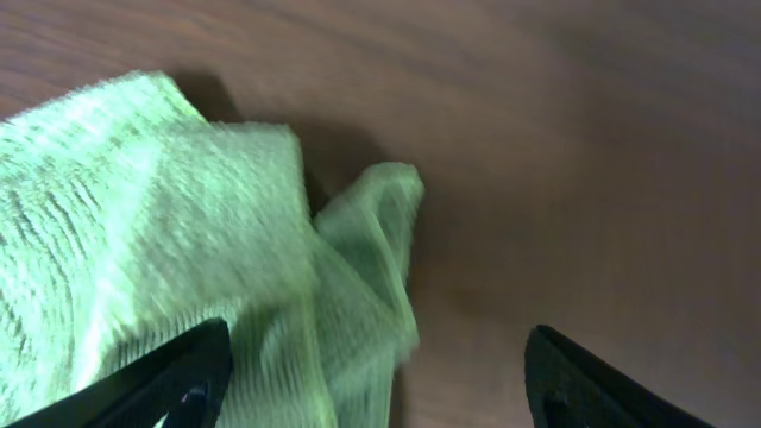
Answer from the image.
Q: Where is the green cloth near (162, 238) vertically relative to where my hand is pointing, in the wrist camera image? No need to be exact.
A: Up: 1 in
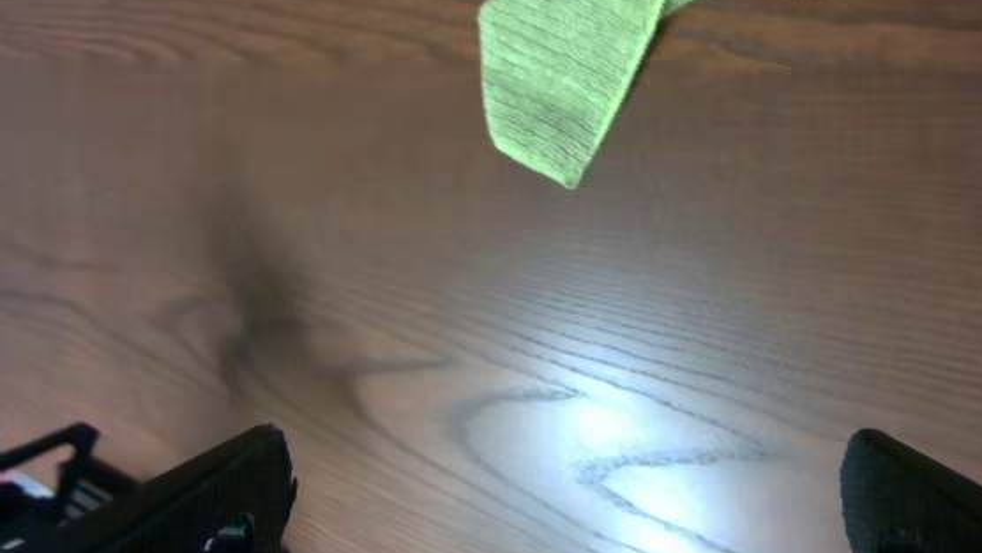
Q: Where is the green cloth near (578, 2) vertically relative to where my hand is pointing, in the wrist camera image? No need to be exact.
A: Up: 3 in
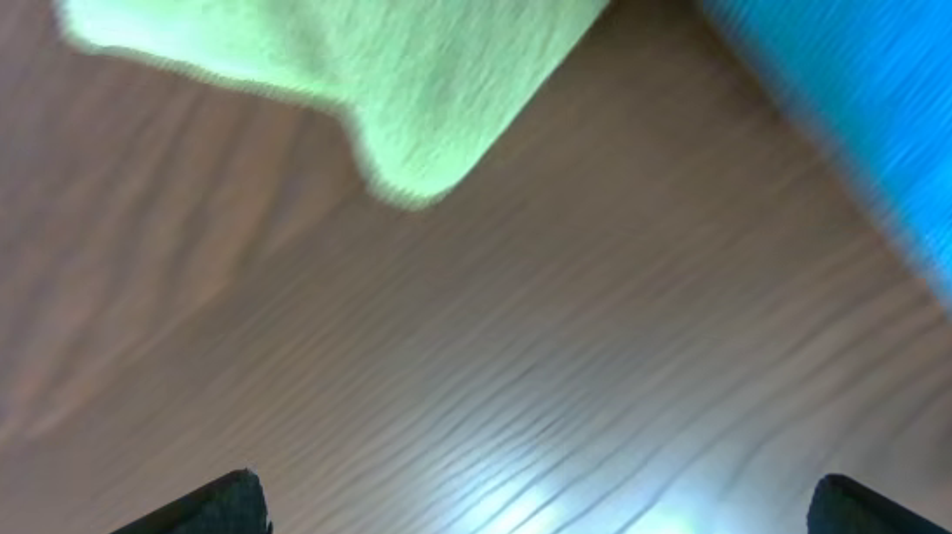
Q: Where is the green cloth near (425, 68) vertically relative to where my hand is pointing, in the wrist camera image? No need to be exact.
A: Up: 3 in
